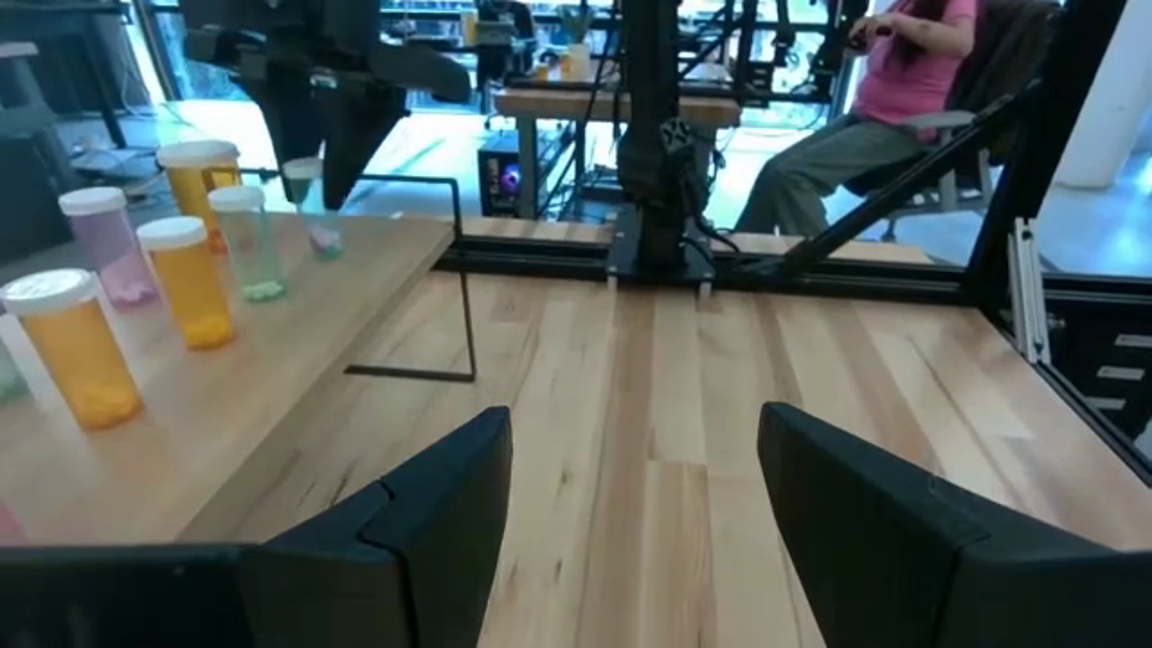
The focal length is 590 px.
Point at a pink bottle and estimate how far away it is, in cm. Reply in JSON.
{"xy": [94, 206], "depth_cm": 29.9}
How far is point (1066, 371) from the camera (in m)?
0.667
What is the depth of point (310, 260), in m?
0.384
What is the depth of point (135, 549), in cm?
3.6
